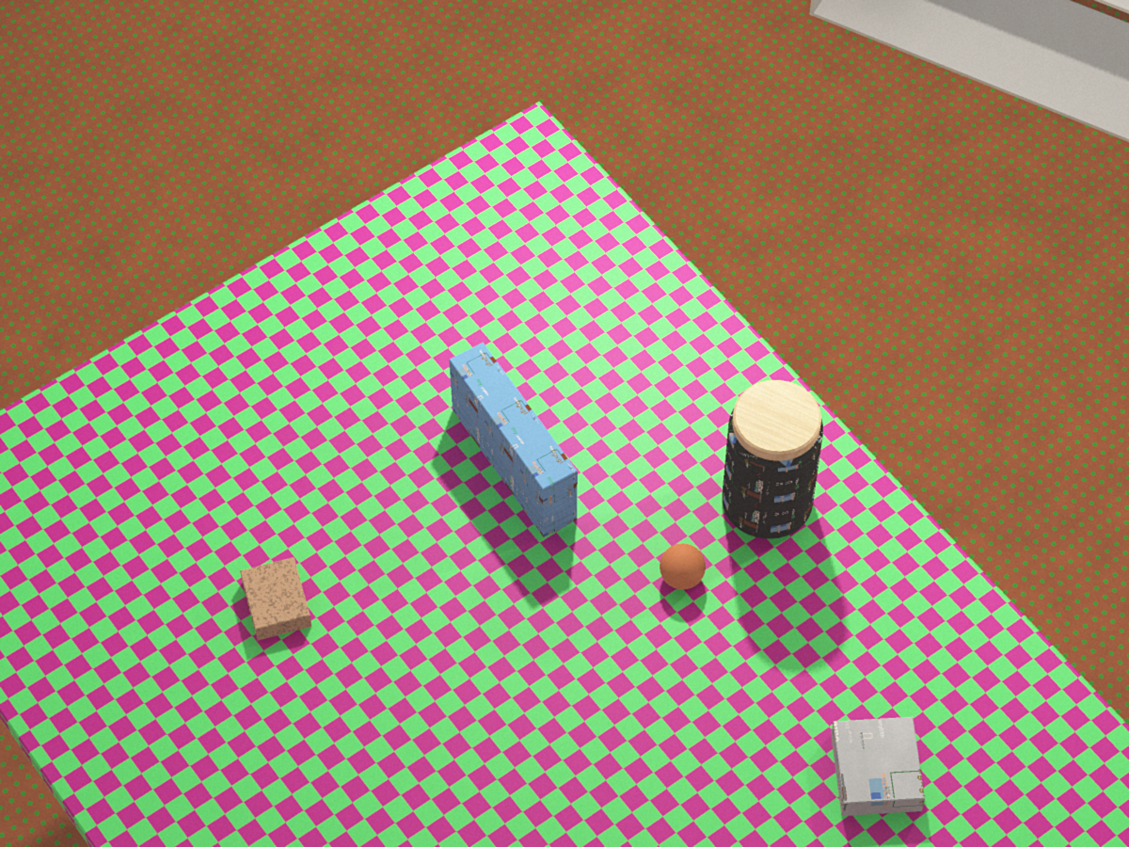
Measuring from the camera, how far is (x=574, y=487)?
2487 mm

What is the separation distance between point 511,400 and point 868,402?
3.392ft

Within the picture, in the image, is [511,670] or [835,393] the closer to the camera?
[511,670]

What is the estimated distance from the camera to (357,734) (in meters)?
2.421

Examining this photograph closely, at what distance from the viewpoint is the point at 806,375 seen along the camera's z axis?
3.466 meters

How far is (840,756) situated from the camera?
2.378 metres

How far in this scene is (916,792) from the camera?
2359mm

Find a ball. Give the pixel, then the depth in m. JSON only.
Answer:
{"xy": [682, 566], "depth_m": 2.468}

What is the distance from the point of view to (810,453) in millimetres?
2423

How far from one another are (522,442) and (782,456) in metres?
0.246

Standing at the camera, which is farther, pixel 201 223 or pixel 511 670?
pixel 201 223

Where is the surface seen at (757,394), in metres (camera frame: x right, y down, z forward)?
(0.175, -0.026, 2.435)

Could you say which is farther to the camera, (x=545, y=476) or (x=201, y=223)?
(x=201, y=223)

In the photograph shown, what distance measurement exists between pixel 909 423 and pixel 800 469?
40.31 inches

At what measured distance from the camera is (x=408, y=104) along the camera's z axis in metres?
3.711

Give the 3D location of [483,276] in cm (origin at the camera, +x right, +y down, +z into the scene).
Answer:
(-8.2, -14.8, 269.5)

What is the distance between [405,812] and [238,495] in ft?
1.212

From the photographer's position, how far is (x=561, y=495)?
2486 mm
